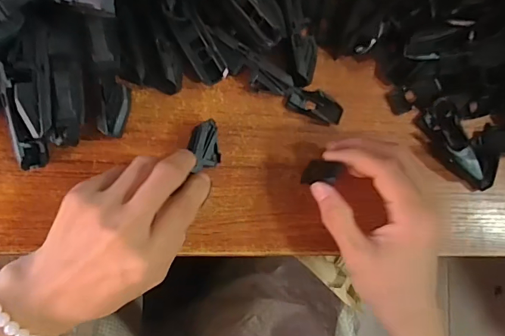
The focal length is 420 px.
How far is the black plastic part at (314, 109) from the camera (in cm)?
31.1
